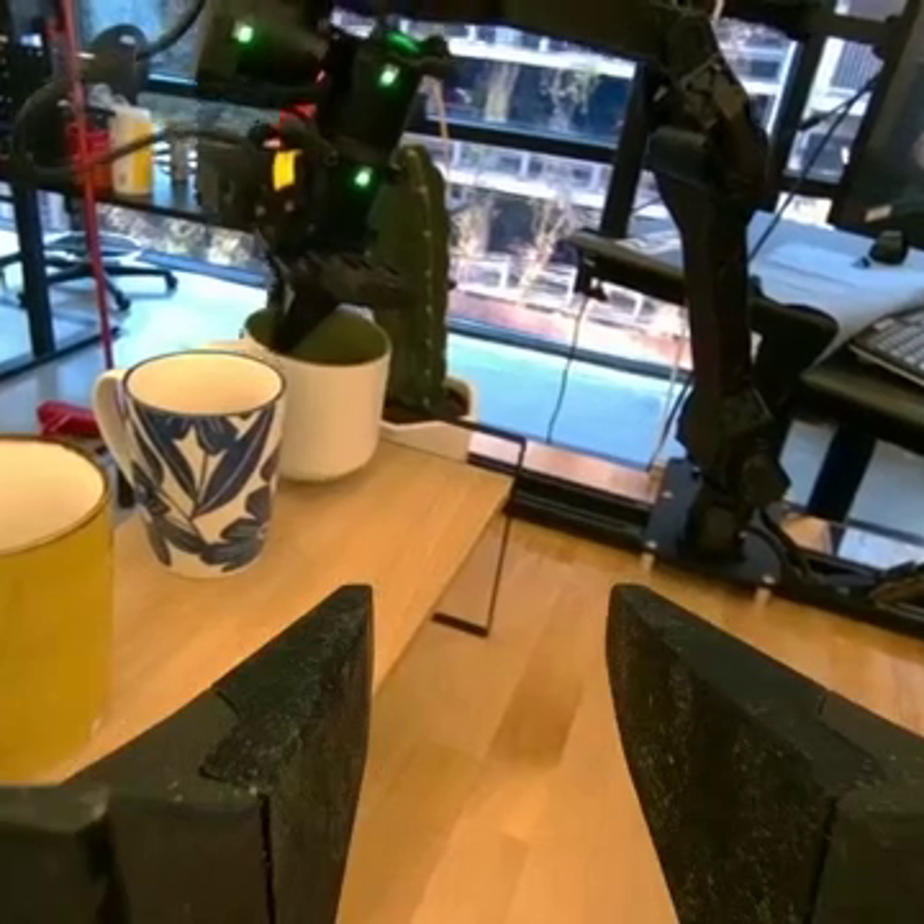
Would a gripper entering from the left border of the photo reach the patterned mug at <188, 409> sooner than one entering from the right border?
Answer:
yes
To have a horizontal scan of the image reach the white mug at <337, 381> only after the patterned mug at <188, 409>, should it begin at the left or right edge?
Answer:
left
